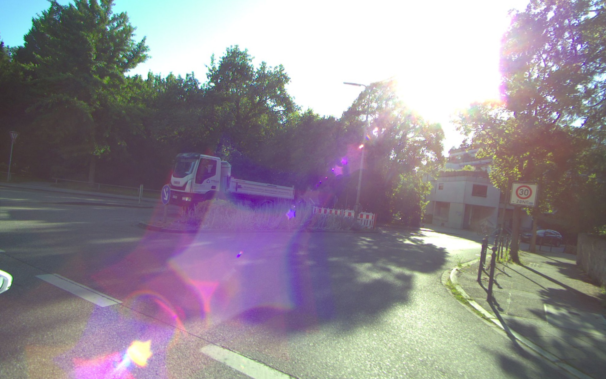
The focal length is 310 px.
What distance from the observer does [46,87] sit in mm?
21381

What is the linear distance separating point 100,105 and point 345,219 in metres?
22.6

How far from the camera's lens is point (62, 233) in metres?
7.19

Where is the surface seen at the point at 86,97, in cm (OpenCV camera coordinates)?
(-1558, -693, 2229)

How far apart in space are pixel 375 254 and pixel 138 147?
2954 cm

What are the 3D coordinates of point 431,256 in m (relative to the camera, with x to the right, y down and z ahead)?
(4.86, 2.16, 11.90)

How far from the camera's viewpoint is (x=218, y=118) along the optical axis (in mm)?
25244

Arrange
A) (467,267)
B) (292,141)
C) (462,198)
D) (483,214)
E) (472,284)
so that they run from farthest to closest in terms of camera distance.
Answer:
(483,214)
(462,198)
(292,141)
(467,267)
(472,284)

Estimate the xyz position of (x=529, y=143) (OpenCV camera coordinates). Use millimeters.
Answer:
(7814, -1801, 10798)

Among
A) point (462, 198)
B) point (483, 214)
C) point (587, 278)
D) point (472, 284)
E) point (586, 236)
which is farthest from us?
point (483, 214)

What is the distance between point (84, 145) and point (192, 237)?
750 inches

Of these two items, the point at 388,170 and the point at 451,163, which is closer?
the point at 388,170

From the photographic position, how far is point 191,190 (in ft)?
44.4

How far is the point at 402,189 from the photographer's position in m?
29.9

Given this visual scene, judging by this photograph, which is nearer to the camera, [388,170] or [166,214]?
[166,214]

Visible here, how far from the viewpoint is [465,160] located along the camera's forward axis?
47.1m

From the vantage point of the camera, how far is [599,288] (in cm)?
875

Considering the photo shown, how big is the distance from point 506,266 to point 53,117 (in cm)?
2668

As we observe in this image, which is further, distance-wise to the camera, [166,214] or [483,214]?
[483,214]

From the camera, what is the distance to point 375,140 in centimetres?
2778

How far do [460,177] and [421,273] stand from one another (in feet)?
121

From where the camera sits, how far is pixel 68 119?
21.2 meters

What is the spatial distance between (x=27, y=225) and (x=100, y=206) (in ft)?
23.1
